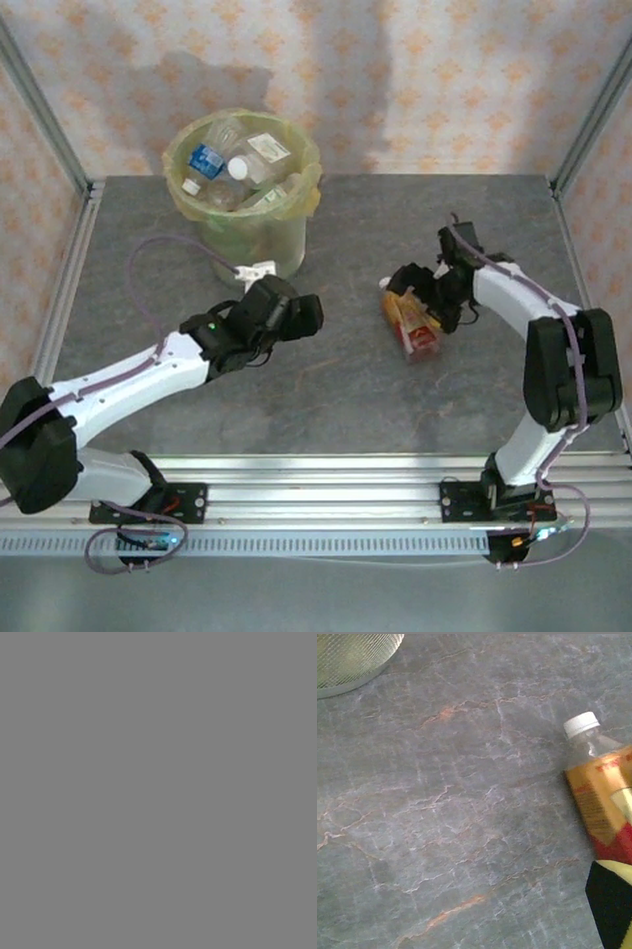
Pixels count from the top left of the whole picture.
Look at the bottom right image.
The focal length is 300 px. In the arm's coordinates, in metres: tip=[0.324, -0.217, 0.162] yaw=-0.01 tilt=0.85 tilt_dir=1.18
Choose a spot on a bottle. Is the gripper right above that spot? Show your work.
Bottle: at (611, 804)
Going straight down, the gripper lands at: (366, 872)
Gap right in the image: about 0.204 m
Gap up in the image: about 0.055 m
Image right, in the arm's axes = (cos(yaw), sin(yaw)) = (cos(-0.01), sin(-0.01)) = (1.000, -0.010)
Image up, in the arm's axes = (-sin(yaw), cos(yaw)) = (0.010, 1.000)
Move = gap right * image right + gap up * image up = 0.204 * (1.000, -0.010) + 0.055 * (0.010, 1.000) = (0.205, 0.053) m
Goal = tip + move = (0.324, -0.217) + (0.205, 0.053) = (0.529, -0.164) m
Distance to move = sqrt(0.205^2 + 0.053^2) = 0.212 m
Lined up (within 0.02 m)? 0.212 >= 0.02, so no
